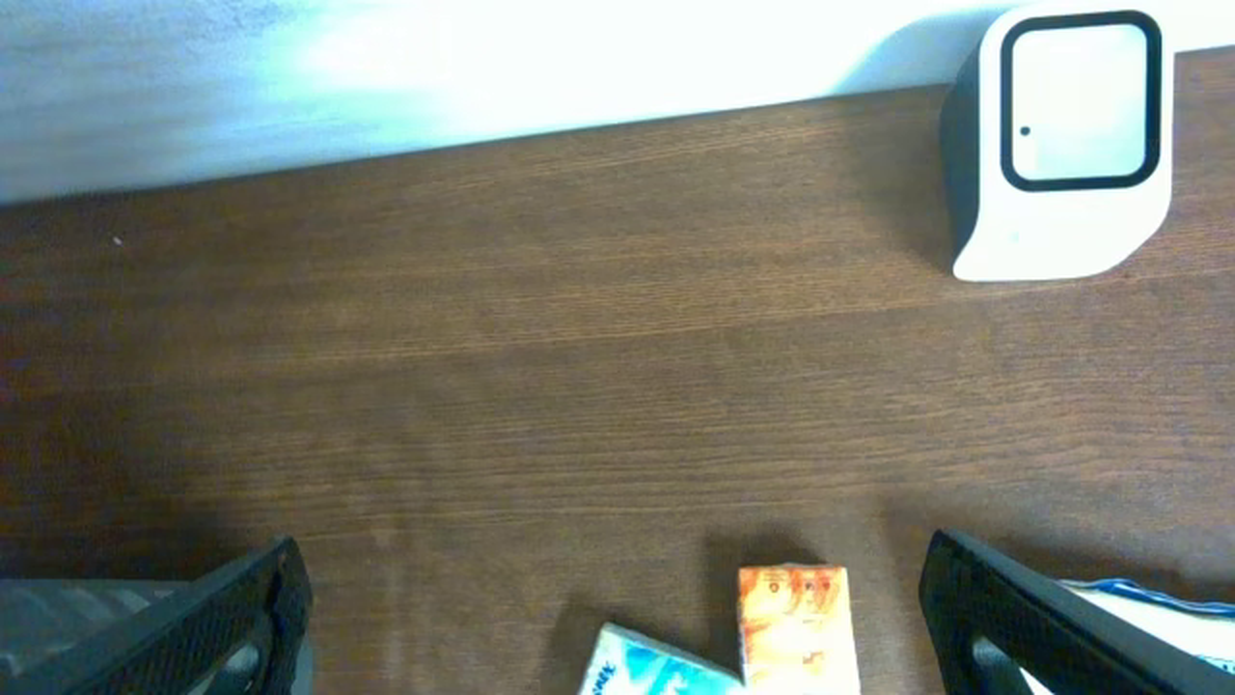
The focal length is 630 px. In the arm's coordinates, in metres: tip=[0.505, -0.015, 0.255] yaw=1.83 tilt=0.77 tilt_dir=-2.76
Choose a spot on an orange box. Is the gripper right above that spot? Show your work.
Orange box: pixel (792, 616)
Spot straight below the gripper: (671, 555)
Error right in the picture ≈ 0.059 m
Error up in the picture ≈ -0.028 m
Picture right, in the arm's axes = (cos(yaw), sin(yaw)) = (cos(1.83), sin(1.83)) = (-0.256, 0.967)
Picture up, in the arm's axes = (-sin(yaw), cos(yaw)) = (-0.967, -0.256)
Move = error right * picture right + error up * picture up = 0.059 * (-0.256, 0.967) + (-0.028) * (-0.967, -0.256) = (0.012, 0.064) m
Goal = tip + move = (0.505, -0.015) + (0.012, 0.064) = (0.517, 0.049) m
Distance to move = sqrt(0.012^2 + 0.064^2) = 0.065 m
Lined up (within 0.02 m)? 0.065 >= 0.02, so no
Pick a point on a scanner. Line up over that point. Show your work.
Scanner: pixel (1060, 143)
Spot straight below the gripper: (671, 555)
Error right in the picture ≈ 0.201 m
Error up in the picture ≈ 0.197 m
Picture right, in the arm's axes = (cos(yaw), sin(yaw)) = (cos(1.83), sin(1.83)) = (-0.256, 0.967)
Picture up, in the arm's axes = (-sin(yaw), cos(yaw)) = (-0.967, -0.256)
Move = error right * picture right + error up * picture up = 0.201 * (-0.256, 0.967) + 0.197 * (-0.967, -0.256) = (-0.242, 0.144) m
Goal = tip + move = (0.505, -0.015) + (-0.242, 0.144) = (0.263, 0.129) m
Distance to move = sqrt((-0.242)^2 + 0.144^2) = 0.282 m
Lined up before the move (within 0.02 m)? 0.282 >= 0.02, so no
